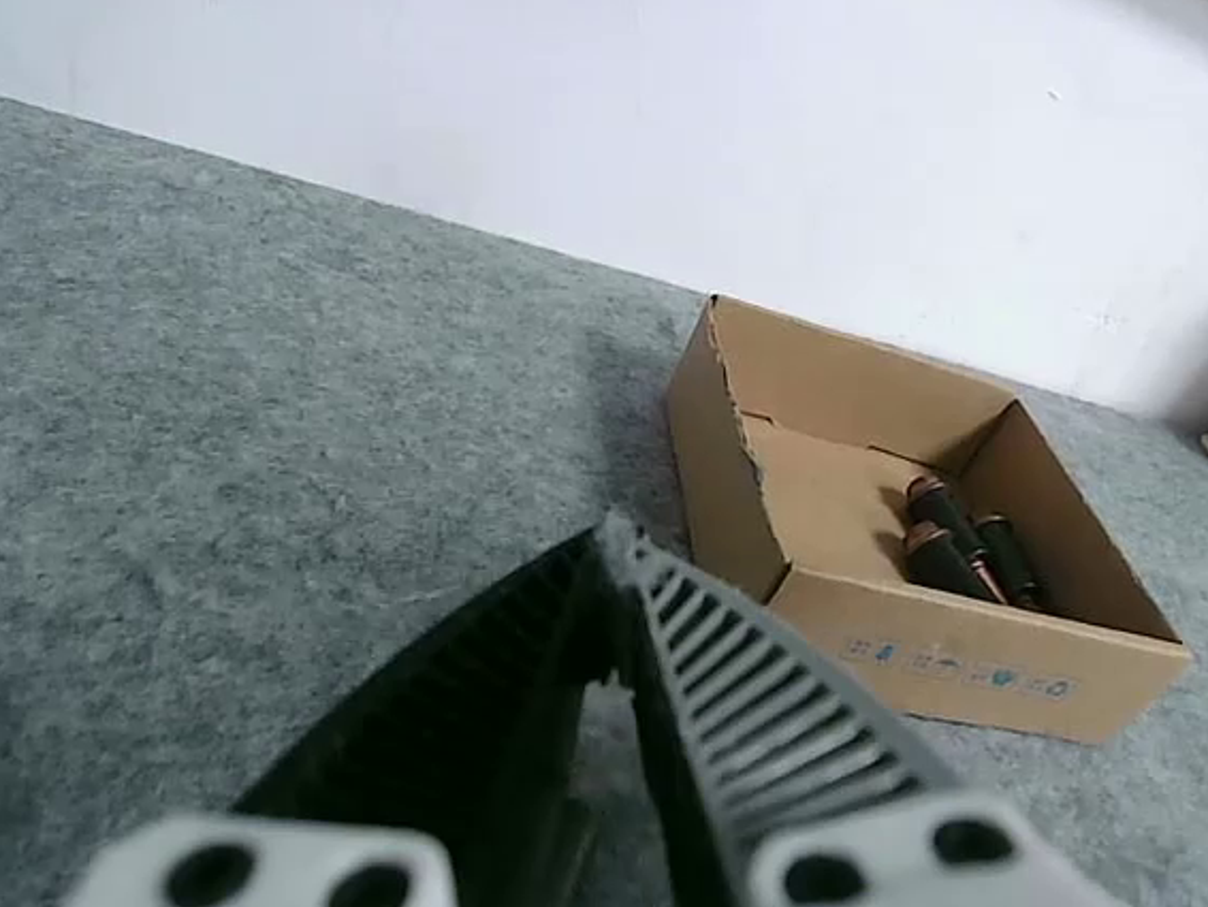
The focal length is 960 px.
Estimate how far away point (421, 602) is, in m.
0.269
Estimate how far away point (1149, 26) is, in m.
0.460
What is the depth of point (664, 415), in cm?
39.6
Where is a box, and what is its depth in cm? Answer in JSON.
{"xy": [805, 427], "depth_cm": 42.3}
